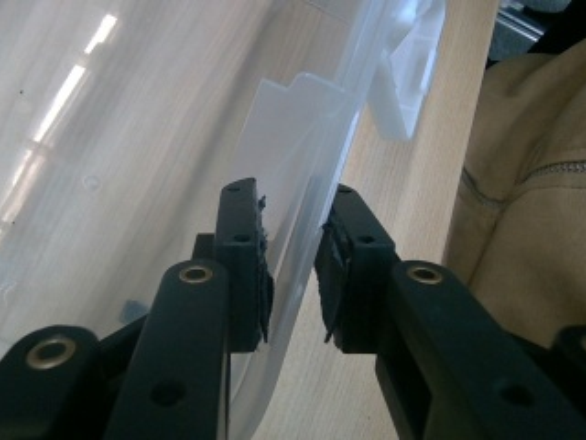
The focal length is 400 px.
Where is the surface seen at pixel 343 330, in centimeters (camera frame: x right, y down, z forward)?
(1.1, 2.4, 8.7)

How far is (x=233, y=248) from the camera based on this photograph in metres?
0.08

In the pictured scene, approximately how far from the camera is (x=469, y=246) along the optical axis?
9.57 inches

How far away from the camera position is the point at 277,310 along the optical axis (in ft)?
0.29

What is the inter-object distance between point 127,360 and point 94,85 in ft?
0.50

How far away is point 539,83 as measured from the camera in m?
0.28

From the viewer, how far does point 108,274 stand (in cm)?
16.2

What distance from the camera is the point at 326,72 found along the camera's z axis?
215mm

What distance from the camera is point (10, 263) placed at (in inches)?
5.97

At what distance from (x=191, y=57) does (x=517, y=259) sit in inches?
7.51

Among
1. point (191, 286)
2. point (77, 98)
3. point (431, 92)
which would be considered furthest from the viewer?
point (431, 92)

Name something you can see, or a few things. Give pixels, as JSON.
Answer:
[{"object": "thin clear side wall", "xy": [299, 266]}]

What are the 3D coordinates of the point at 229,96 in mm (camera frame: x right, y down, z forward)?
(-32, -62, 196)

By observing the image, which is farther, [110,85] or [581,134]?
[581,134]

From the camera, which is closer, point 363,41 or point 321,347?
point 363,41

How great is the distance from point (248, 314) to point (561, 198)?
186 millimetres

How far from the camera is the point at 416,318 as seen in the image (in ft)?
0.21

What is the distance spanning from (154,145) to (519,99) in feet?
0.79
